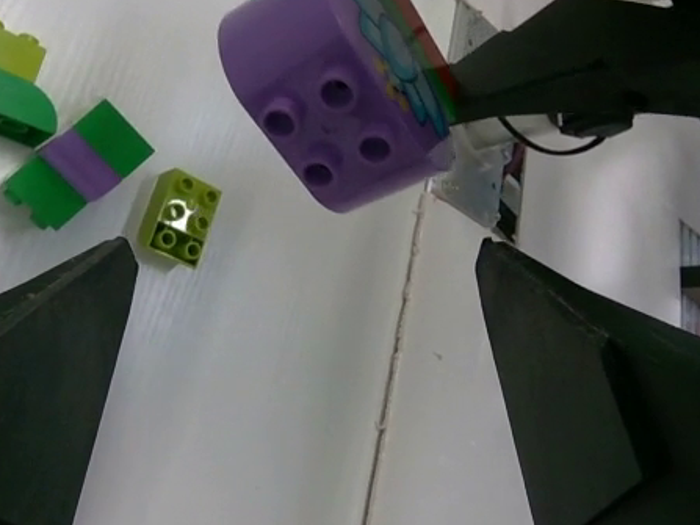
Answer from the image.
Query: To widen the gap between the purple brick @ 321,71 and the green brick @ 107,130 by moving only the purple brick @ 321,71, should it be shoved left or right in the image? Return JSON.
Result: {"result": "right"}
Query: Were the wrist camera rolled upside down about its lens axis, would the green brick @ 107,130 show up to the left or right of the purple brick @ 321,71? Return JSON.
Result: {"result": "right"}
